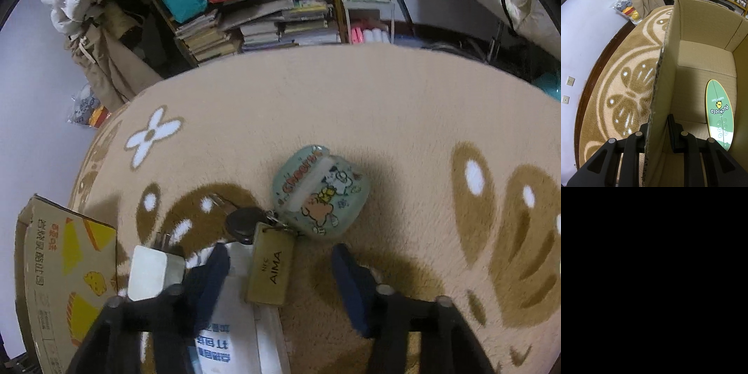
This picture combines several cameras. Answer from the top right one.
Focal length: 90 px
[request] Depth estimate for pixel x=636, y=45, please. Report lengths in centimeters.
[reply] about 22.3 centimeters
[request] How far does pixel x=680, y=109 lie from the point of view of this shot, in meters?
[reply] about 0.143 meters
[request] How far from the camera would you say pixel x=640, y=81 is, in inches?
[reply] about 7.5 inches
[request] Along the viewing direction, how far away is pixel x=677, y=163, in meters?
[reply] about 0.124 meters
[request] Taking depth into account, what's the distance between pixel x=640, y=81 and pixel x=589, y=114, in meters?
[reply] about 0.199 meters
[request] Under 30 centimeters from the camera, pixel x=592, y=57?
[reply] no
